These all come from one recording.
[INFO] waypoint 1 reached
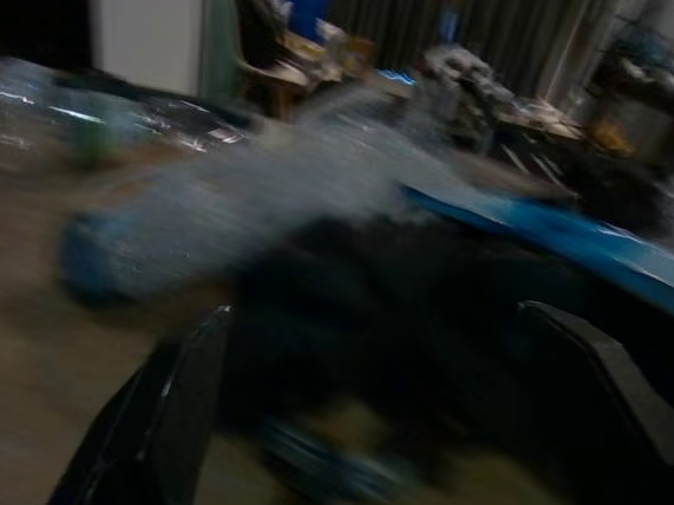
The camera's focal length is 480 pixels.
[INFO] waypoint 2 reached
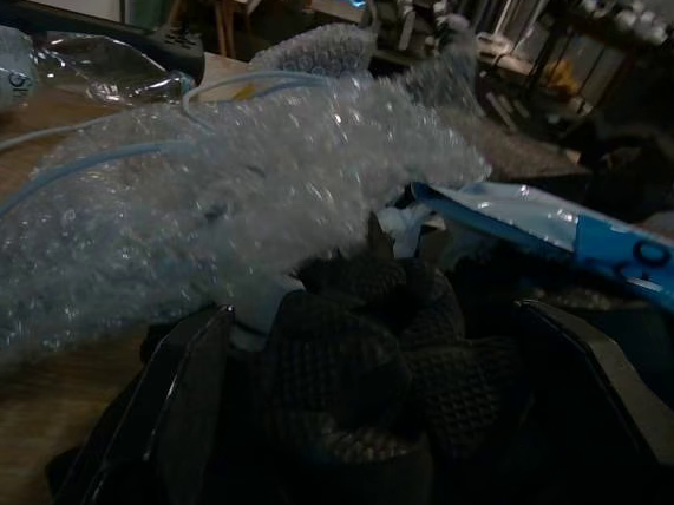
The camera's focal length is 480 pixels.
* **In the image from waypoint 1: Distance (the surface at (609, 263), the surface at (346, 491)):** 12.7 cm
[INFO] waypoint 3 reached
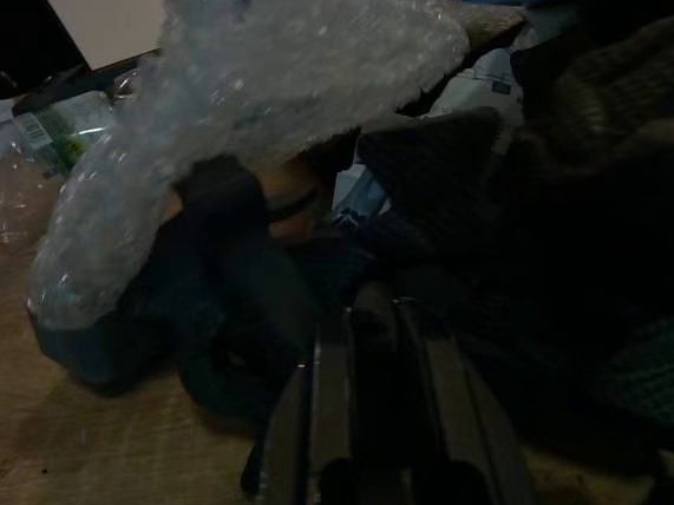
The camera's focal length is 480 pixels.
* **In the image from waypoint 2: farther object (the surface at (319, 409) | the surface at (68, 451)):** the surface at (68, 451)
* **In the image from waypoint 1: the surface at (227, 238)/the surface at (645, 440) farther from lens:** the surface at (227, 238)
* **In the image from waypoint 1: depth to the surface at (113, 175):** 36.6 cm
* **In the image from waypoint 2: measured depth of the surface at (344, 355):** 9.3 cm
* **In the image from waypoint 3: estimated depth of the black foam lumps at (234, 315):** 11.8 cm
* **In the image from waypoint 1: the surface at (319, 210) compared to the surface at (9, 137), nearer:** the surface at (319, 210)
